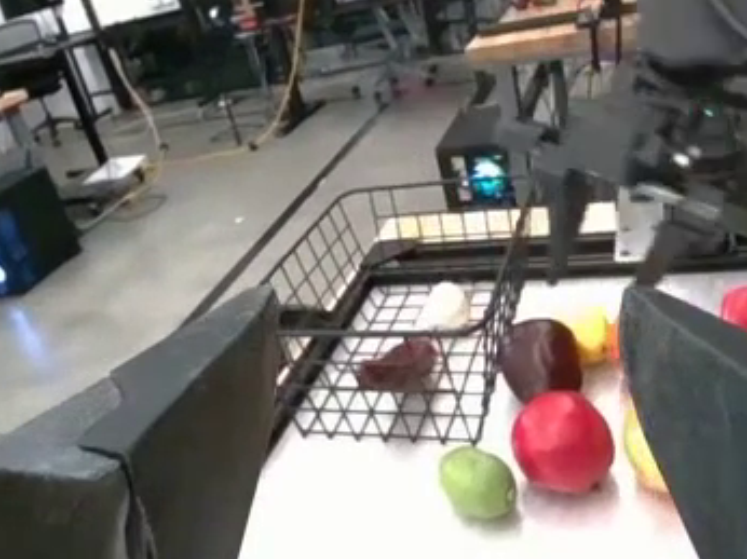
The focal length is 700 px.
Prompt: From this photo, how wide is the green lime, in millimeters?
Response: 50 millimeters.

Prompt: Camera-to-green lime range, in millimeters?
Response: 473 millimeters.

